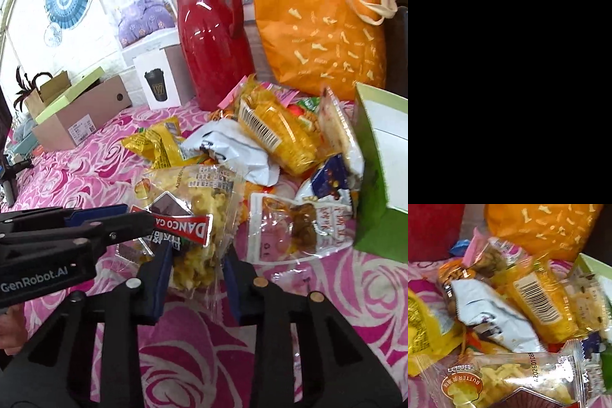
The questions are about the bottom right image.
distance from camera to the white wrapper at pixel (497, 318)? Roughly 18.5 cm
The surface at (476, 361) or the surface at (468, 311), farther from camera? The surface at (468, 311)
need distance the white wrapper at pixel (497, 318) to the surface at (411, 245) Roughly 20.2 cm
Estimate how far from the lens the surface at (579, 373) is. Roughly 14.0 cm
